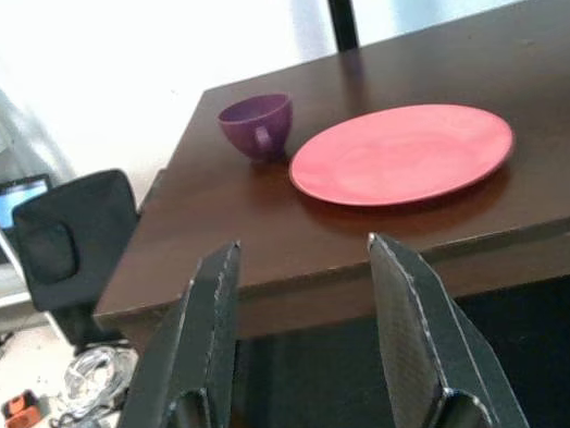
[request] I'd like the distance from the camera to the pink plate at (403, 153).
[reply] 46.9 centimetres
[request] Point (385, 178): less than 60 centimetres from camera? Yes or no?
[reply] yes
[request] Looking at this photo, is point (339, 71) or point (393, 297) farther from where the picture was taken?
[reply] point (339, 71)
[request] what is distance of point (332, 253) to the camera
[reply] 37.8 centimetres
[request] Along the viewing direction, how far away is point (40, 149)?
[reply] 133.2 centimetres
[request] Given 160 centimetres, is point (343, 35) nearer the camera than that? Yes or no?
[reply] yes
